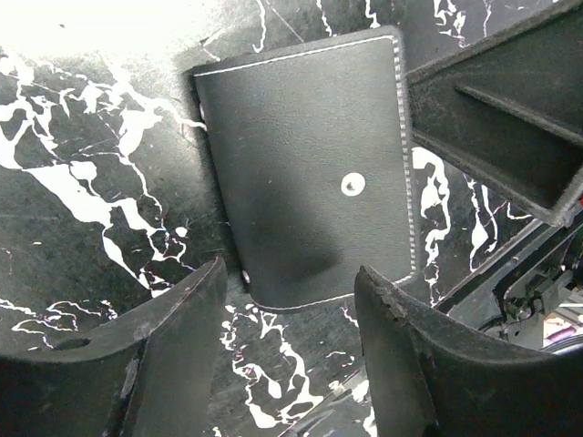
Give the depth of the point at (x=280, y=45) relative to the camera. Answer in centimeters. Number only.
15.8
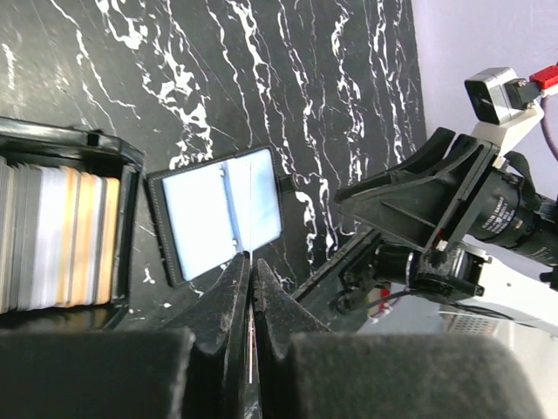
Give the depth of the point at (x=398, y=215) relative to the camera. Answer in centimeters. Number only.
33.0
